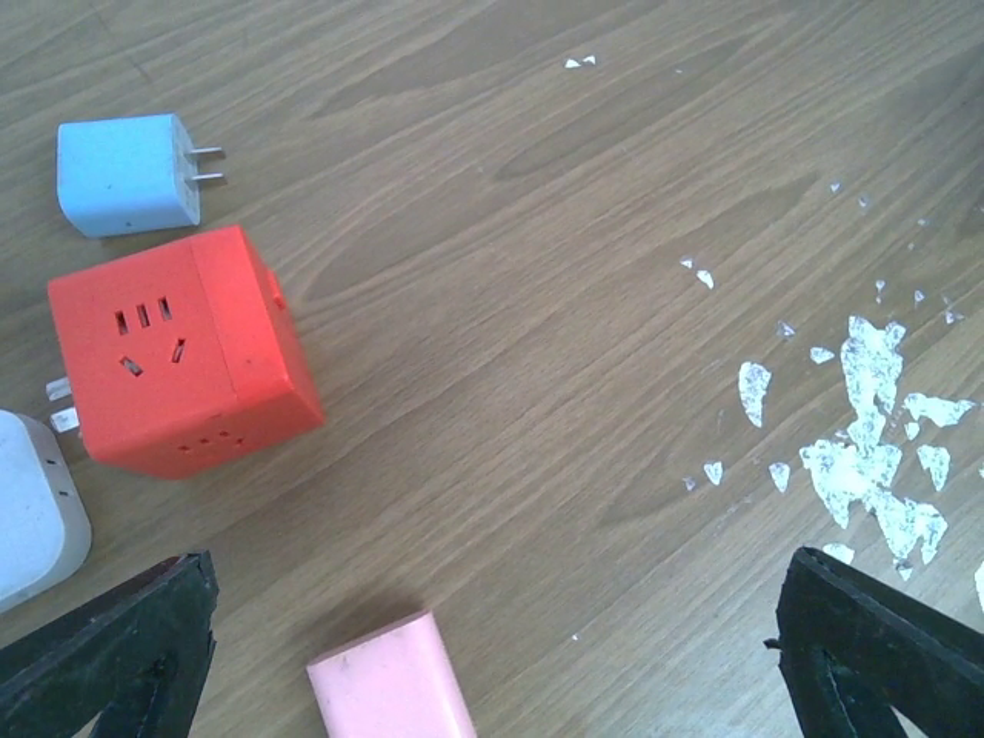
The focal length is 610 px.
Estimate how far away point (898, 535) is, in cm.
23.6
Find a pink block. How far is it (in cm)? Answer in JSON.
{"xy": [392, 683], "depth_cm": 18.3}
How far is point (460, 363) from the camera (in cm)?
24.2
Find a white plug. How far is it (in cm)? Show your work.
Pixel: (28, 515)
Endpoints: (46, 426), (46, 589)
Size in the image = 589 - 426 = 163 px
Real size ≈ 5.8 cm
Depth = focal length · real size / size in the image = 610 · 5.8 / 163 = 21.7 cm
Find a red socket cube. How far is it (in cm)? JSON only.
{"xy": [177, 346], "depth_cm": 17.6}
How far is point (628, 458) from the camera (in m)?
0.236
